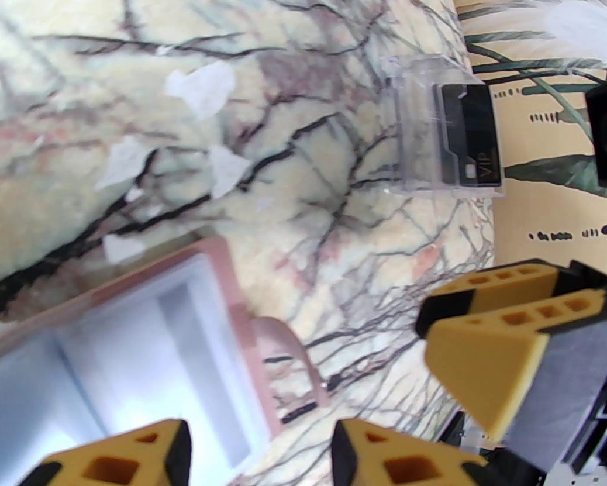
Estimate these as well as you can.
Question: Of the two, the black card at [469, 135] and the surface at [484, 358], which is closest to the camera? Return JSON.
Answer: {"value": "surface at [484, 358]"}

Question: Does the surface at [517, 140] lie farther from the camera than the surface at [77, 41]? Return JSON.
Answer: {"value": true}

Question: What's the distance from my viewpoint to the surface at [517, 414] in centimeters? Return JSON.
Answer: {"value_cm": 9.8}

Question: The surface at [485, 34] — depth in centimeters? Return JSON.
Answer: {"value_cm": 55.5}

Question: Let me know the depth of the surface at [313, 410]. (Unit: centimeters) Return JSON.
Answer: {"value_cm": 21.7}

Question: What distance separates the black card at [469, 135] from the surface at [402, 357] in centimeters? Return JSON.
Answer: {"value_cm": 19.2}

